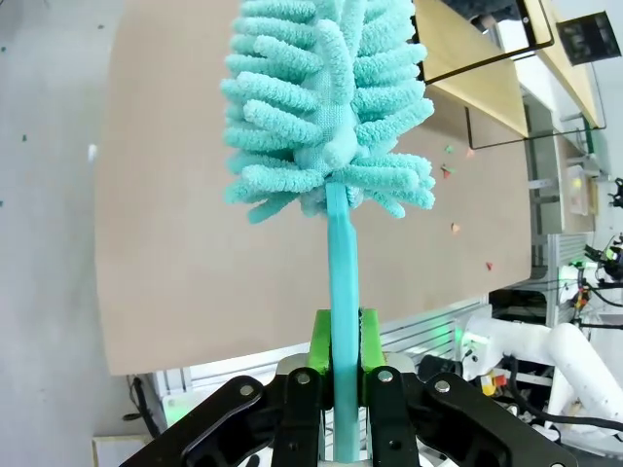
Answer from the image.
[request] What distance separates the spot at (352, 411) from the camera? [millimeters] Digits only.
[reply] 110
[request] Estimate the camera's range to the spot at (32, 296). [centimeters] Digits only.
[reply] 94.9
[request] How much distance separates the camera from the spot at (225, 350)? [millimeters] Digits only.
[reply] 451
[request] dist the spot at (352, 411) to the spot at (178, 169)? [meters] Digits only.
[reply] 0.389
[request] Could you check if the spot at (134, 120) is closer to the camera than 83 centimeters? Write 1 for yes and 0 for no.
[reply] 1
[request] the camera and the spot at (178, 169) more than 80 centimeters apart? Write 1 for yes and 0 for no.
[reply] 0
